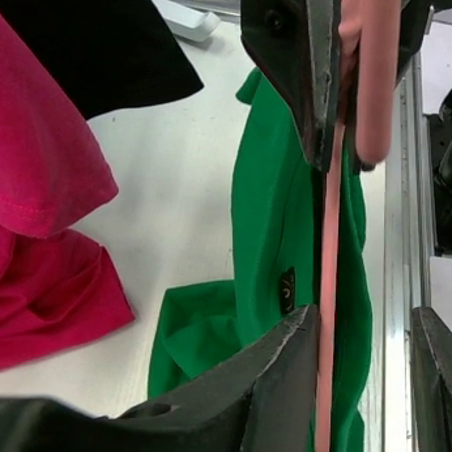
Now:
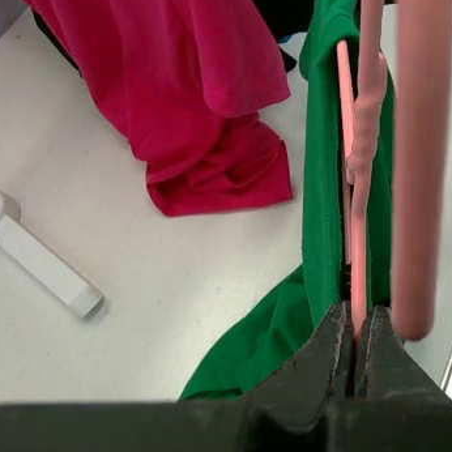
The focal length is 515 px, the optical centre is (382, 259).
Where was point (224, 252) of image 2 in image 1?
hidden
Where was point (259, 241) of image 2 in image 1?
[100, 387]
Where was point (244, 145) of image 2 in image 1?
[53, 264]
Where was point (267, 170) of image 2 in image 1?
[90, 290]
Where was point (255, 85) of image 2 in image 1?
[73, 188]
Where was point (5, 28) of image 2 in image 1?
out of view
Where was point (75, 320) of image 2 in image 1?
out of view
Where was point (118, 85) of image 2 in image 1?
out of view
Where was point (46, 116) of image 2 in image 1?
out of view
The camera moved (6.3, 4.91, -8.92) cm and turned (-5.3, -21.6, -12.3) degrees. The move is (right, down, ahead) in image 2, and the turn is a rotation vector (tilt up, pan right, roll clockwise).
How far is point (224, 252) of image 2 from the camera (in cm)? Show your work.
In image 1: hidden, so can't triangulate
Depth ≈ 56.2 cm
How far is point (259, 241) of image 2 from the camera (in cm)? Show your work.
In image 1: (100, 387)
Lens distortion: small
Without the rotation = (100, 387) rotated by (5.3, 21.6, 12.3) degrees = (306, 290)
Parallax in y = 290 − 241 = 49 px
Pixels from centre = 290 − 259 = 31 px
Depth = (focal length × move down − pixels from centre × move ahead) ÷ parallax = (515 × 4.91 − 31 × (-8.92)) ÷ 49 = (2528.65 − (-276.52)) ÷ 49 = 2805.17 ÷ 49 = 57.2 cm
